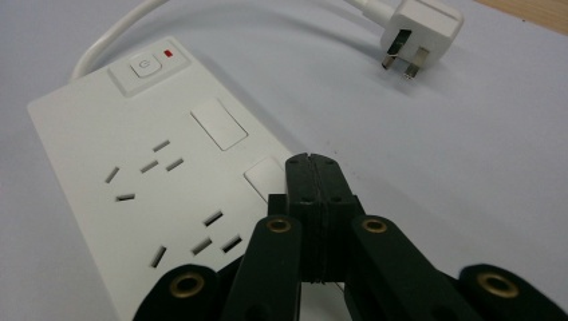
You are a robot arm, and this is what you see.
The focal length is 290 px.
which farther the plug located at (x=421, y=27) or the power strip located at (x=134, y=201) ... The plug.
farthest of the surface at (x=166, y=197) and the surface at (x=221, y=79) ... The surface at (x=221, y=79).
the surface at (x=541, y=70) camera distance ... 17.8 cm.
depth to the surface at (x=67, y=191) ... 12.0 cm.
